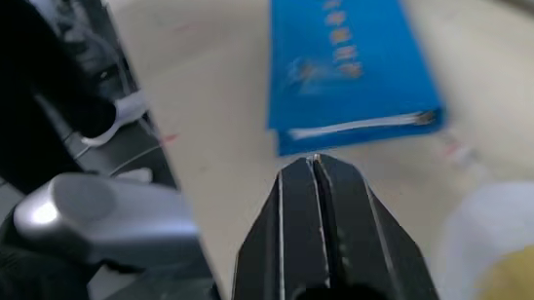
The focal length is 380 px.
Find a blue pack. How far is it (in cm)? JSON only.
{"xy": [351, 82], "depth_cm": 19.2}
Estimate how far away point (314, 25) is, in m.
0.22
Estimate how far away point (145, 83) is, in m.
0.26
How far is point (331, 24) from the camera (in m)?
0.22
